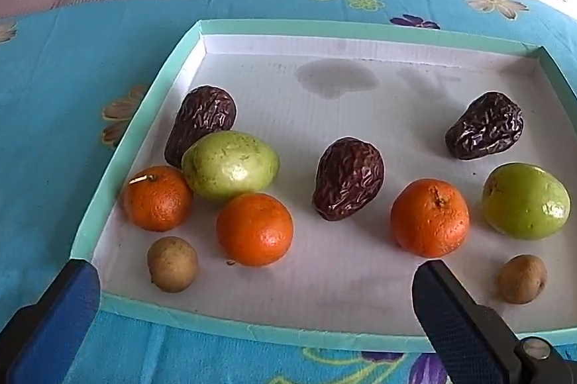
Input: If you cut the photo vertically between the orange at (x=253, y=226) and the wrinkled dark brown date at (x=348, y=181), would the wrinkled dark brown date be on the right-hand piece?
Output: yes
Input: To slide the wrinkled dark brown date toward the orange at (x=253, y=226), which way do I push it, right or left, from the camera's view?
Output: left
